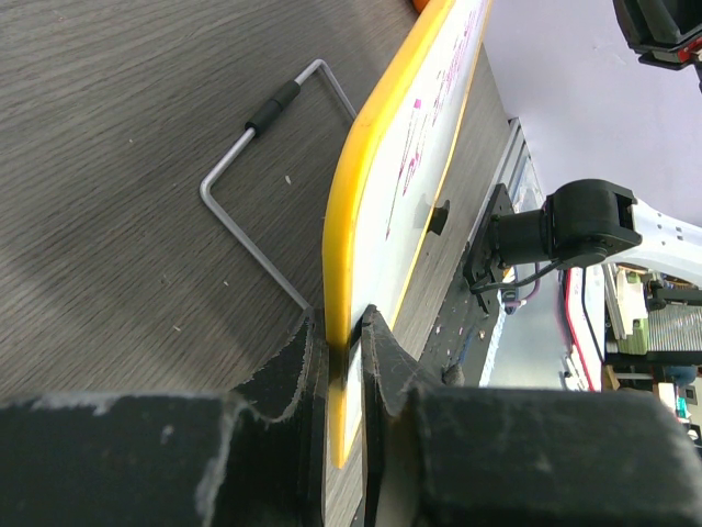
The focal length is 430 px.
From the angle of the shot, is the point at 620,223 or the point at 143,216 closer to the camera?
the point at 143,216

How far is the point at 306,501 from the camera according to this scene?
0.067 meters

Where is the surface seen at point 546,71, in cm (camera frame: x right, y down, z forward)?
(30.1, -30.0, 65.9)

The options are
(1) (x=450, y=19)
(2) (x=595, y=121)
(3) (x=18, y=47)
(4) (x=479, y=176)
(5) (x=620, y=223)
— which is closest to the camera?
(1) (x=450, y=19)

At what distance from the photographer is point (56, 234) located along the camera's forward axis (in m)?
0.160

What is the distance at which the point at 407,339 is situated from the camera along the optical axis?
354 millimetres

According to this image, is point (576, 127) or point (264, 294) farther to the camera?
point (576, 127)

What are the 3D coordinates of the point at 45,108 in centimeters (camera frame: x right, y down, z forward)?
(-11.7, -6.0, 16.2)

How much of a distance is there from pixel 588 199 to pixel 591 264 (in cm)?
7.6

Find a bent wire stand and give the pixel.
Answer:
(227,160)

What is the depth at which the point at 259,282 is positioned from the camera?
23.6 cm

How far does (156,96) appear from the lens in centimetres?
20.0

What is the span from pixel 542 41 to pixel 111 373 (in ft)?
2.321

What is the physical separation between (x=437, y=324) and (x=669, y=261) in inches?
11.08

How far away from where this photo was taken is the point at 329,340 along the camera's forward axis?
0.120m

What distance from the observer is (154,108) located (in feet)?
0.650

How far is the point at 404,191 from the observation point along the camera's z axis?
5.67 inches

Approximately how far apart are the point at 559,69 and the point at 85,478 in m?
0.774
